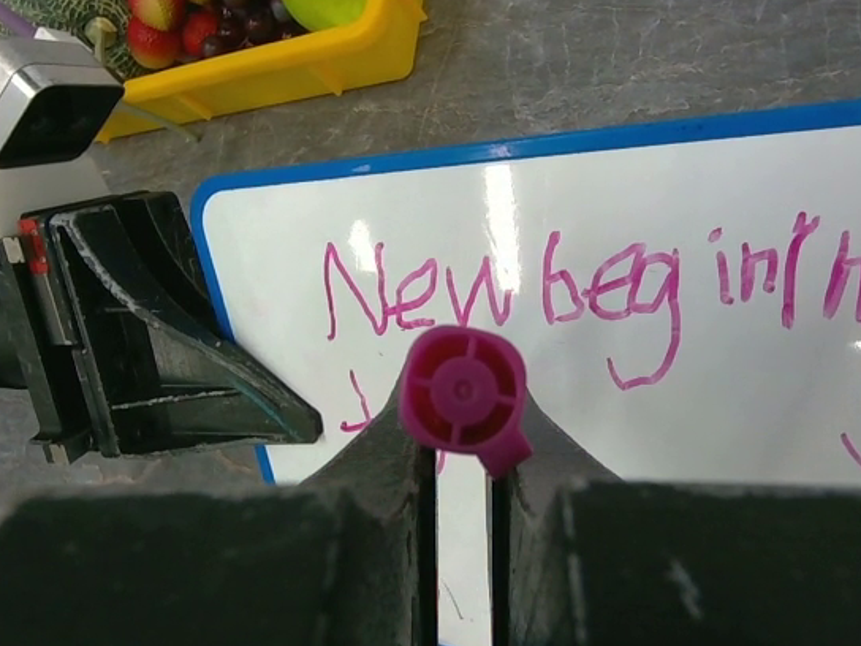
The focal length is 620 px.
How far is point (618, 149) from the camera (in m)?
0.165
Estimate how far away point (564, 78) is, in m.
0.353
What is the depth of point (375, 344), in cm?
22.2
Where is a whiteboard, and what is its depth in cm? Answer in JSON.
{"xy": [738, 296], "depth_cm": 16.3}
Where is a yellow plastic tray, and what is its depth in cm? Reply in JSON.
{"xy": [369, 51], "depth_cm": 37.0}
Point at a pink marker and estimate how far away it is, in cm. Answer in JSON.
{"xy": [464, 376], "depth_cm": 7.9}
